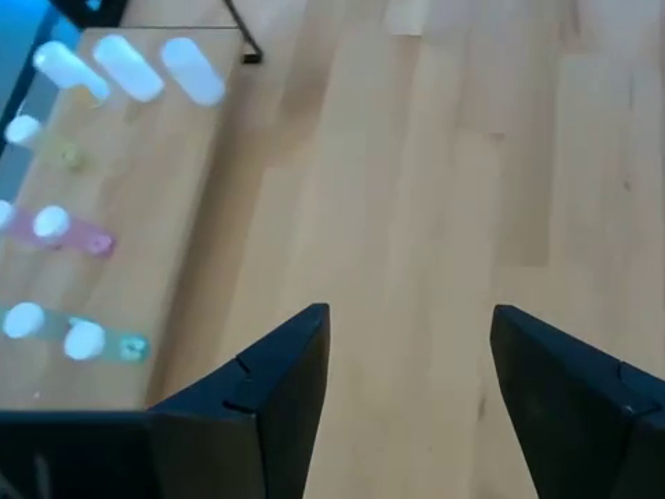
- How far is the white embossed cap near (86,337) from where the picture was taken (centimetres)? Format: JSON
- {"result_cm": 32.0}
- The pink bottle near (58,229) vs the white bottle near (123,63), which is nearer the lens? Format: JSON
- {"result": "pink bottle"}
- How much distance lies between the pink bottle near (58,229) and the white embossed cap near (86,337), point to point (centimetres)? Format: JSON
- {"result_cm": 9.5}
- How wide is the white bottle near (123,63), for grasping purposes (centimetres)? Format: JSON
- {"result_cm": 3.4}
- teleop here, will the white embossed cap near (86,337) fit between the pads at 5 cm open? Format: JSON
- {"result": true}
